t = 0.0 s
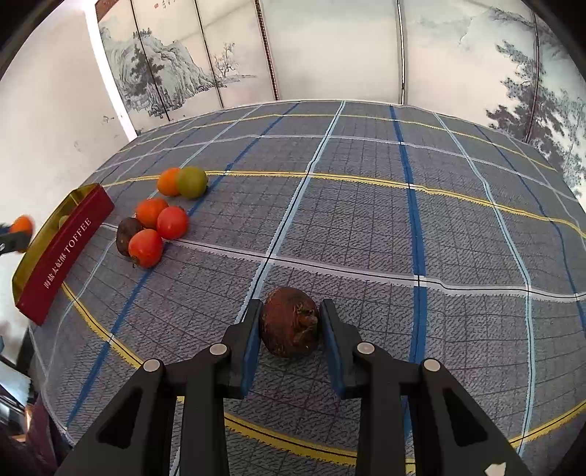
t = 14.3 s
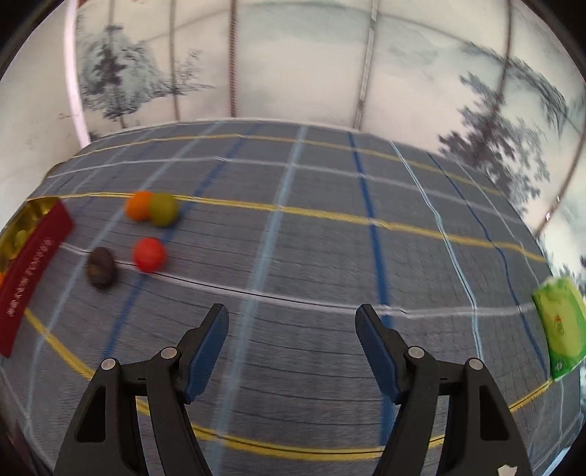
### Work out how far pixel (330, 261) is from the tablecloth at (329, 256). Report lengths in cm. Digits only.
0.6

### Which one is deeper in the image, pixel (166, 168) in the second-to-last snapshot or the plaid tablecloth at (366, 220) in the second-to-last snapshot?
pixel (166, 168) in the second-to-last snapshot

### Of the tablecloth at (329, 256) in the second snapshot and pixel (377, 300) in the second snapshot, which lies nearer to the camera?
pixel (377, 300) in the second snapshot

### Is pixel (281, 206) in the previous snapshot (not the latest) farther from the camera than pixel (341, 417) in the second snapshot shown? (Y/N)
Y.

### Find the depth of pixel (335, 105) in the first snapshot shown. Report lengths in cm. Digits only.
39.3

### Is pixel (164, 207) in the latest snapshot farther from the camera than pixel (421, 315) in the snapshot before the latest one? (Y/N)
Y.

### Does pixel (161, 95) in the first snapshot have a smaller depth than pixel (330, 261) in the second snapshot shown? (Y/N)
N.

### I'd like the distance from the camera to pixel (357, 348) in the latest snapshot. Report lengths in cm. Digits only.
14.5

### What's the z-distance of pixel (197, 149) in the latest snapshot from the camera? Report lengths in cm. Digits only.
35.1

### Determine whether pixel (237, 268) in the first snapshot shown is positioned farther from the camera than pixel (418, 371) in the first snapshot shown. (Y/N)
Y.

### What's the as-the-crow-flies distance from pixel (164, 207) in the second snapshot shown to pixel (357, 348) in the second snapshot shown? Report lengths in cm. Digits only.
21.3

